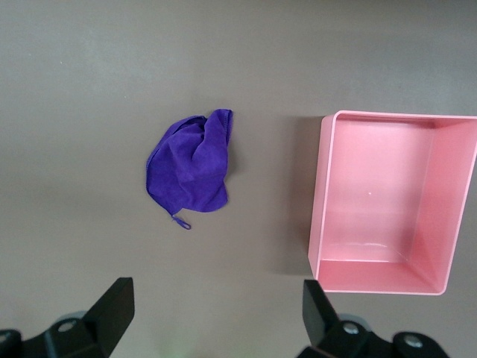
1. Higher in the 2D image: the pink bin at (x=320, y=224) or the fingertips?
the pink bin at (x=320, y=224)
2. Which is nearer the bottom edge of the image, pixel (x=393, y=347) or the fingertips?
pixel (x=393, y=347)
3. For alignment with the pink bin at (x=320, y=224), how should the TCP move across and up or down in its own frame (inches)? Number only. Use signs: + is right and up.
[6.0, -2.2]
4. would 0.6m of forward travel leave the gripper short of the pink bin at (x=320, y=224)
no
